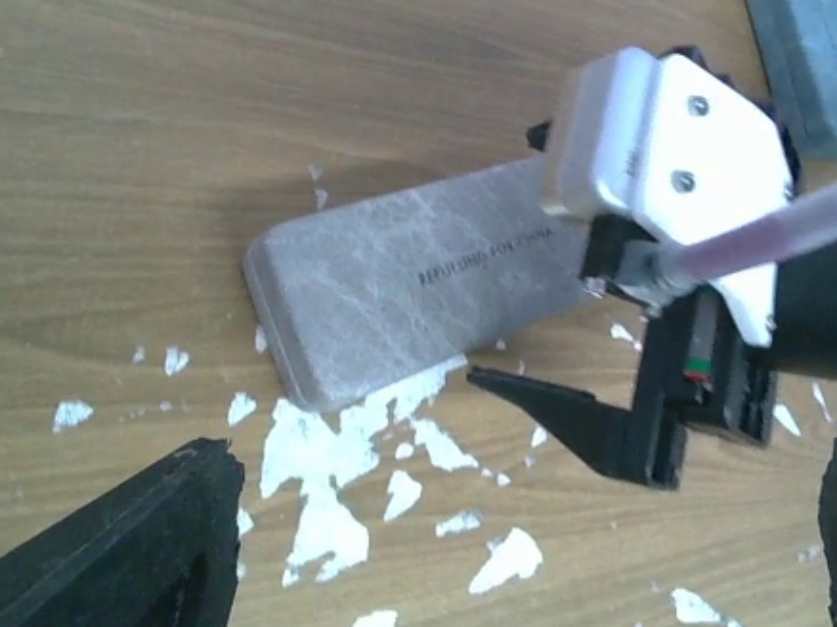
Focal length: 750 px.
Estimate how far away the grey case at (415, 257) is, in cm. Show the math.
True size ≈ 6.4 cm
Edge pixels: (392, 193), (452, 354)
Apparent size = sqrt((452 - 392)^2 + (354 - 193)^2) = 172 px
Depth = focal length * true size / apparent size = 750 * 6.4 / 172 = 27.9 cm
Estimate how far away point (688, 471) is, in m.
0.356
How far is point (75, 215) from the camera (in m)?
0.253
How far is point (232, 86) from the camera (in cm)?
30.0
